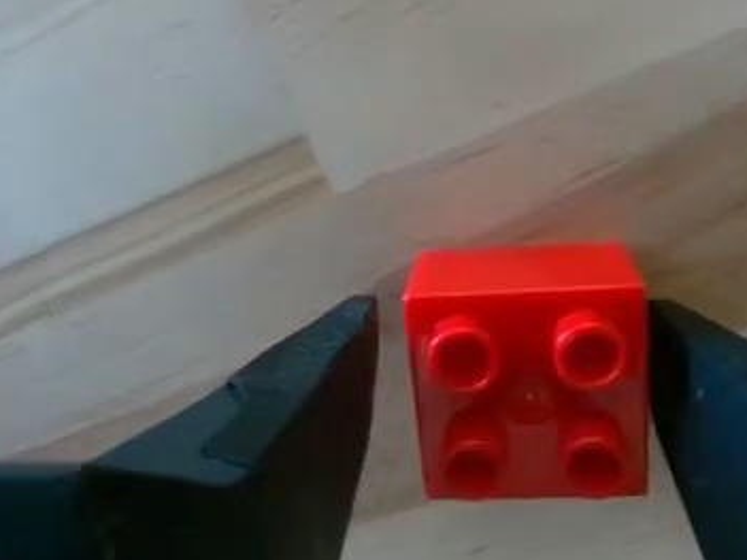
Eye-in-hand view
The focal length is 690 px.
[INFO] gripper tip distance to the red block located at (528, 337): 2.0 cm
